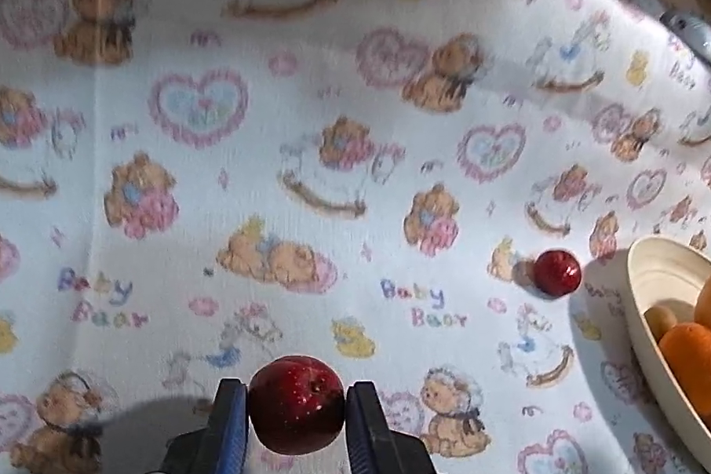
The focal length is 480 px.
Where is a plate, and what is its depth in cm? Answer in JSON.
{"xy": [666, 271], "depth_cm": 24.9}
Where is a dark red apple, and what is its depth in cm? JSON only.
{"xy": [295, 402], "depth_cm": 11.8}
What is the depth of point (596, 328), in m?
0.213
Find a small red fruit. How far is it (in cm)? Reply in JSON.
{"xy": [557, 271], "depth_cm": 21.6}
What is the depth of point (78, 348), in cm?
15.3
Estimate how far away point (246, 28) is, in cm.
15.0
